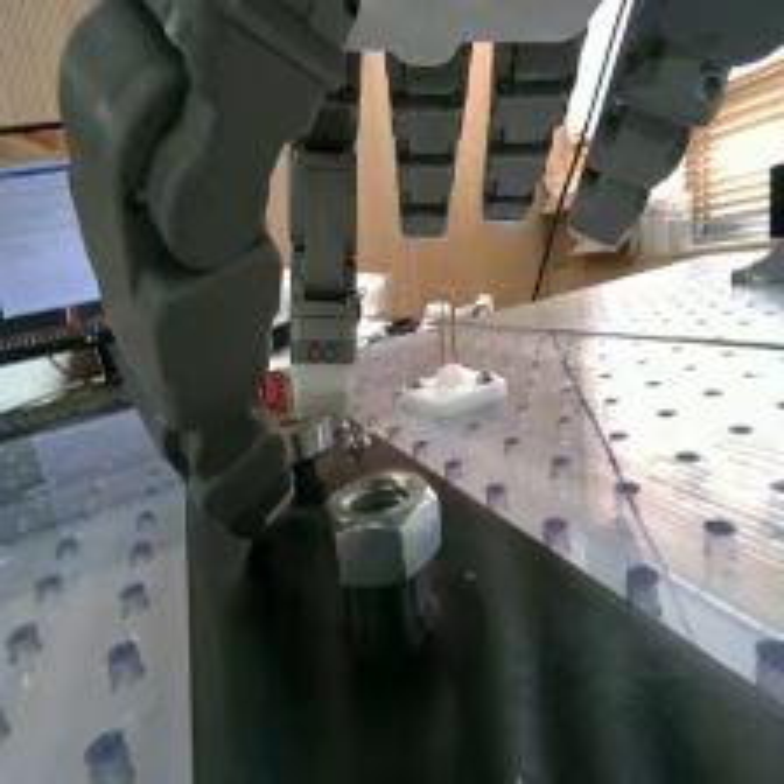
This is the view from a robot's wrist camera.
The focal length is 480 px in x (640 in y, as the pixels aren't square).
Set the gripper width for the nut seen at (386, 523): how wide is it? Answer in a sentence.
The span of the nut seen at (386, 523) from edge to edge is 0.017m.

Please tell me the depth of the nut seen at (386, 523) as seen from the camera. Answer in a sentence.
In camera coordinates, the nut seen at (386, 523) has a depth of 0.077m.

